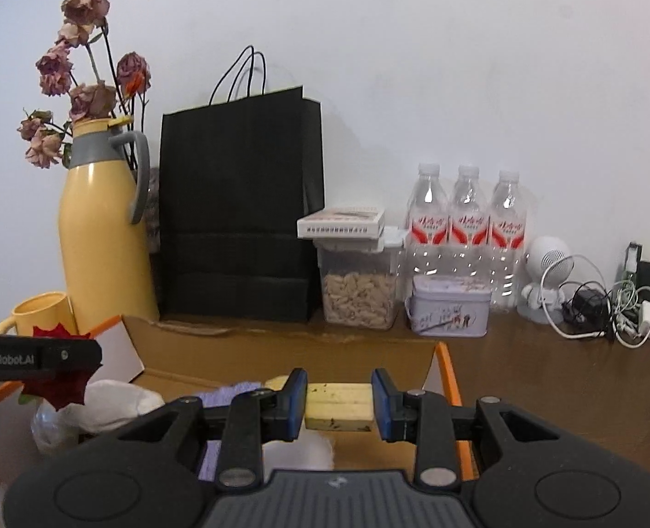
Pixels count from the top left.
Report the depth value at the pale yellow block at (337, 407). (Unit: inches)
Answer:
4.5 in
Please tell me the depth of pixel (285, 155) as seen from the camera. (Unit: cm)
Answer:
43.5 cm
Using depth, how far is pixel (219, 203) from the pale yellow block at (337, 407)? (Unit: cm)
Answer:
42.3 cm
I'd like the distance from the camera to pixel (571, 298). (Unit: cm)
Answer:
45.8 cm
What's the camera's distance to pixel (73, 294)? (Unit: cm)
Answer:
38.4 cm
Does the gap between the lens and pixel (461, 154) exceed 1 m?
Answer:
No
